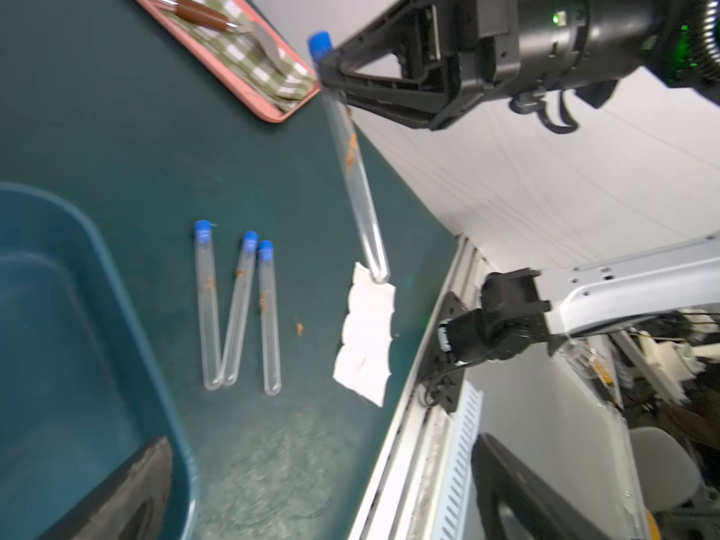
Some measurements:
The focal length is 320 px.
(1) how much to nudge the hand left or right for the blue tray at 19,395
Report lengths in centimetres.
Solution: 19.5 to the left
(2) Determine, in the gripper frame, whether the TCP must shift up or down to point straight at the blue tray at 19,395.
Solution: down
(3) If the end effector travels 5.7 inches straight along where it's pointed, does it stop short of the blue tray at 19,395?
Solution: no
